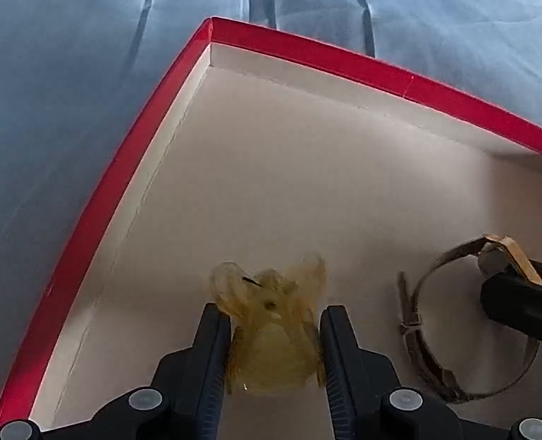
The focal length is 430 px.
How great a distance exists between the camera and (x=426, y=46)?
0.742 feet

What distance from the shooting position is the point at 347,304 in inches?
5.92

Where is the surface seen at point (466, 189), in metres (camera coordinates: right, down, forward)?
(0.091, -0.014, 0.188)

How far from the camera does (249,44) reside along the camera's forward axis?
0.615ft

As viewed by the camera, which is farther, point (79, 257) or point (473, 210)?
point (473, 210)

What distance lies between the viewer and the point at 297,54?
7.39 inches

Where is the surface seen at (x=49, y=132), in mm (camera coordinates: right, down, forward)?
(-103, -40, 181)

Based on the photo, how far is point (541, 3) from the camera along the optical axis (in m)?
0.289

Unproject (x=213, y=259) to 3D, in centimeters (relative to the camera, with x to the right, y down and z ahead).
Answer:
(-2.0, 1.4, 15.1)

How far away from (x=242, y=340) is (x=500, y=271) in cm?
10.5

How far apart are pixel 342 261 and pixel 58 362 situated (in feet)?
0.342

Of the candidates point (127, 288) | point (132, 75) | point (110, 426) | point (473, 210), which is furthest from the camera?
point (132, 75)

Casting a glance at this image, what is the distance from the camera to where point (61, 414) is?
0.114 m

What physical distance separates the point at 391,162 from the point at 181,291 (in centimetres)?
10.8

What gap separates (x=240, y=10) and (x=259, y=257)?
6.76 inches

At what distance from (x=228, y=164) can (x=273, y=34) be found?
0.211 ft

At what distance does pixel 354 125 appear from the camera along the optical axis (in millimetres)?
196

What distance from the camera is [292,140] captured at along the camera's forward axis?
18.6cm

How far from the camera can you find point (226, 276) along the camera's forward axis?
14.0 cm

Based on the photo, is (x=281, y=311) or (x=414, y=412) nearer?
(x=414, y=412)

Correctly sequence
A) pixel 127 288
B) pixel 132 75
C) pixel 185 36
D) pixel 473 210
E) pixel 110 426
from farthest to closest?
pixel 185 36 → pixel 132 75 → pixel 473 210 → pixel 127 288 → pixel 110 426

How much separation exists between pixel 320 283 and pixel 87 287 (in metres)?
0.077
